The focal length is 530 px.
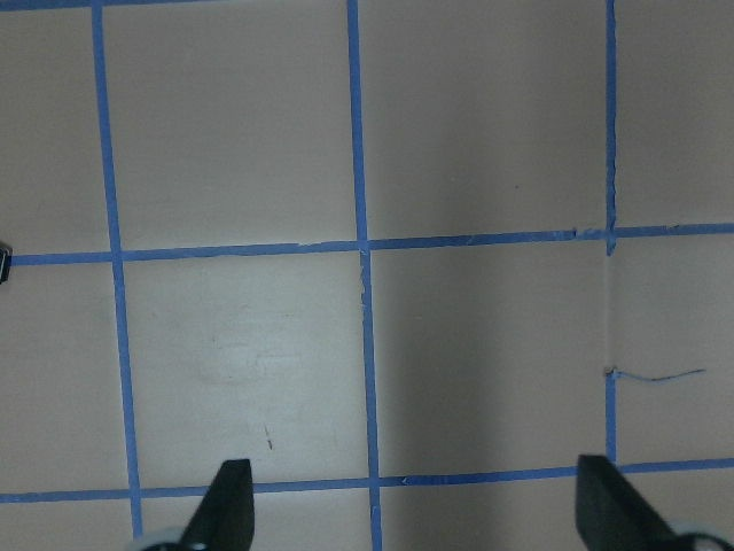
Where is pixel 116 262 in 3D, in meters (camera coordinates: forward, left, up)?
(0.517, 0.246, 0.015)

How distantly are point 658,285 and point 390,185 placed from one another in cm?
28.3

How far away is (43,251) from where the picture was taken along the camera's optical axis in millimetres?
515

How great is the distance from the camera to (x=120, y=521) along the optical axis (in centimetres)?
53.9

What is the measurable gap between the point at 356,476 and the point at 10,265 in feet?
1.304

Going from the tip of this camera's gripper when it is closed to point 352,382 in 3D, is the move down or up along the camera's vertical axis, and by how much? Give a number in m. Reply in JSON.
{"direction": "down", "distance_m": 0.047}

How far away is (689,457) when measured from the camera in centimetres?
54.1

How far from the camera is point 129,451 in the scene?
20.97 inches

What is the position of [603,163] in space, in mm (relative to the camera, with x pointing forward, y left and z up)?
(514, -226, 110)

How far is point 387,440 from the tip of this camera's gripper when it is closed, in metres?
0.390

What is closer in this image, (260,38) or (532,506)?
(260,38)

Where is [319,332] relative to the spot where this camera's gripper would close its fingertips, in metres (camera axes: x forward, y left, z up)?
(0.365, 0.062, 0.004)

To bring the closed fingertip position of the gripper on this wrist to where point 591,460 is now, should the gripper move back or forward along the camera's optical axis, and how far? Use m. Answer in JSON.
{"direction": "back", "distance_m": 0.021}

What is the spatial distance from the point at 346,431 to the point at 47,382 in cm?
30.0

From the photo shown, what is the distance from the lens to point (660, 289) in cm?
52.6

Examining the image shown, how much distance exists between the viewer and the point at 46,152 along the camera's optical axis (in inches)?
19.94

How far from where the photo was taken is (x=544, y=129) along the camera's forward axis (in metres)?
0.511

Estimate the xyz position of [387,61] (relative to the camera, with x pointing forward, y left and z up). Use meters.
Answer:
(0.504, -0.016, 0.205)

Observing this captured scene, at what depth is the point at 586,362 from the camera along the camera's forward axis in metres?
0.531

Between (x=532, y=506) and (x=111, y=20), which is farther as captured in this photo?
(x=532, y=506)

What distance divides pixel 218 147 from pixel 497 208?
274 millimetres

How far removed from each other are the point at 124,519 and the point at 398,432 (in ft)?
0.959

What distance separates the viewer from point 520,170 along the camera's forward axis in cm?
51.4

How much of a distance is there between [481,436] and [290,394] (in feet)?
0.643
